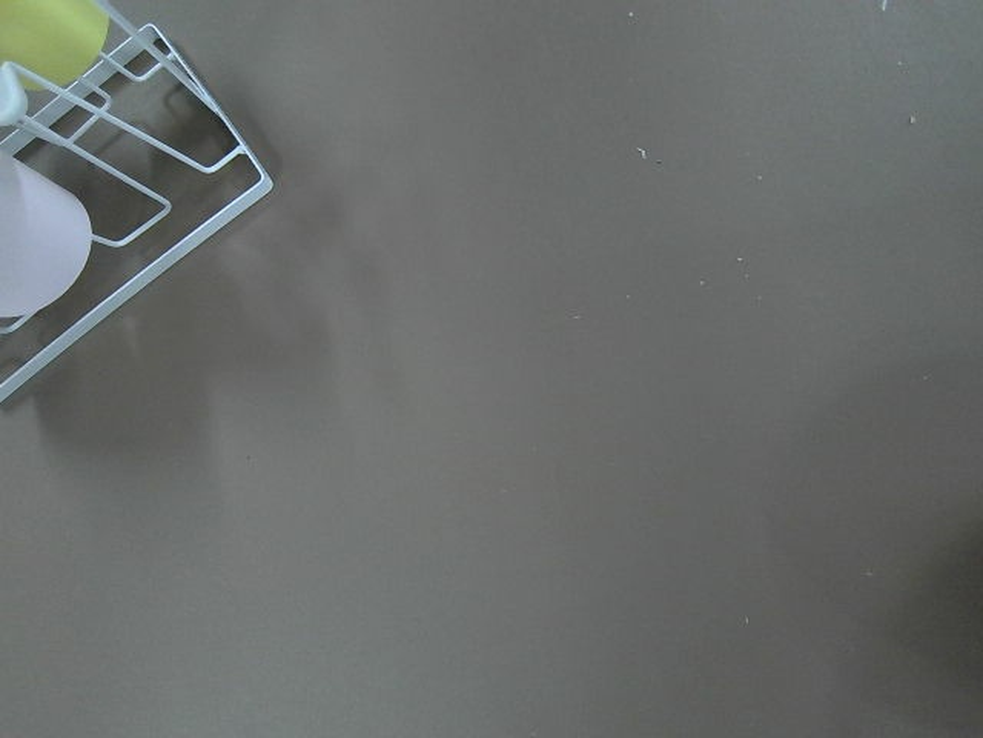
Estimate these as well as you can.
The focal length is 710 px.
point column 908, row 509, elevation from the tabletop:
0.0 centimetres
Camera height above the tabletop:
41.5 centimetres
